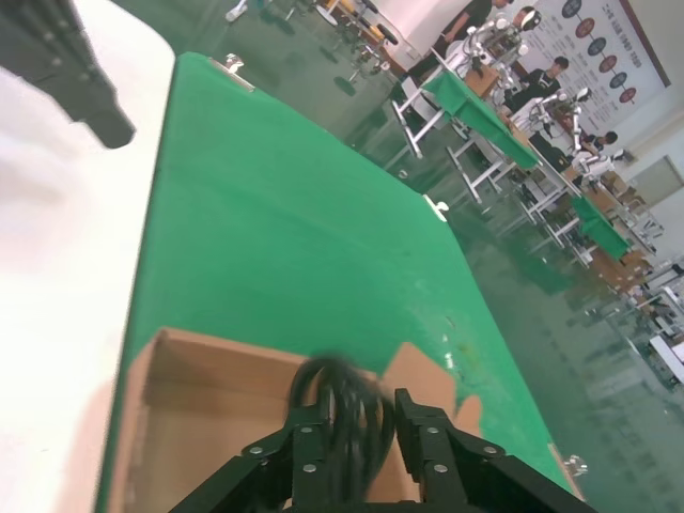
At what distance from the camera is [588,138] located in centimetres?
486.2

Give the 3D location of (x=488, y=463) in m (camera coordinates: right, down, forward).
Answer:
(0.037, 0.053, 0.107)

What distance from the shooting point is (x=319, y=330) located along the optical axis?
40.1 cm

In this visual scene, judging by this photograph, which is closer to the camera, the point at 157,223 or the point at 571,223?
the point at 157,223

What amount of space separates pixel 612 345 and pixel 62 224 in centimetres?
406.1

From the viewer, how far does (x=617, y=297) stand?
15.507ft

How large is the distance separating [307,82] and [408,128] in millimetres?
1187

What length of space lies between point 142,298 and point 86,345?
0.179 feet

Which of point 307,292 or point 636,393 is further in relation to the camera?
point 636,393

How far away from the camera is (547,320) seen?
2.908 metres

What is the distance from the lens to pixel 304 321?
396 mm

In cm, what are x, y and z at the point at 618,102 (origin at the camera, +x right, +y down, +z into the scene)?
(325.7, -185.6, 491.5)

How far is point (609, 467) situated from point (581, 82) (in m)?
4.388

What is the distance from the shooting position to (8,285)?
24.4cm

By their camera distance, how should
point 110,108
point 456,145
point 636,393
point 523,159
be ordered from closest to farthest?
point 110,108 → point 636,393 → point 523,159 → point 456,145

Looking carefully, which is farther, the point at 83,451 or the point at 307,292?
the point at 307,292

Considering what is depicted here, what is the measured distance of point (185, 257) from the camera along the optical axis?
1.149 feet

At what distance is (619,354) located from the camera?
3420 millimetres

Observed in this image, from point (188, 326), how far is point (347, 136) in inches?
106.46

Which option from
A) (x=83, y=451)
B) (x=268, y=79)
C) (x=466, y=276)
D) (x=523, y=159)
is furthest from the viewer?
(x=523, y=159)

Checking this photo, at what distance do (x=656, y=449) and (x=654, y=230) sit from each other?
318.4 cm

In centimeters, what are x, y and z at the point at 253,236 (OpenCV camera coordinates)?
(-9.1, -2.2, 42.6)

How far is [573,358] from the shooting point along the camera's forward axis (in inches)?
108.39
